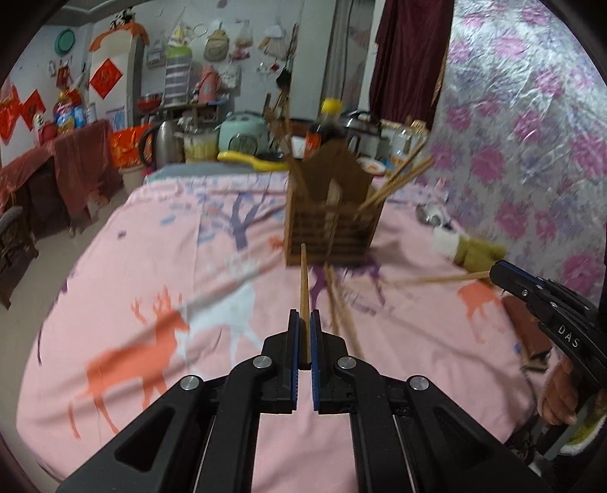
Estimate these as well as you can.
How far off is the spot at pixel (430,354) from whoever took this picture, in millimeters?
About 274 mm from the camera.

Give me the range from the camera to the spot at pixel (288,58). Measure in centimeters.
About 170.4 cm.

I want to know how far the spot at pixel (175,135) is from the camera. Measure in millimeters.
About 773 mm from the camera.

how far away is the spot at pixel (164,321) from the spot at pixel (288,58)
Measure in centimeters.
I get 254.3 cm.

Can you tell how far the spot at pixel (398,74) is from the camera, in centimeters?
That's 79.5 cm.

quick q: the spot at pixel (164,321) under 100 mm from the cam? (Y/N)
N

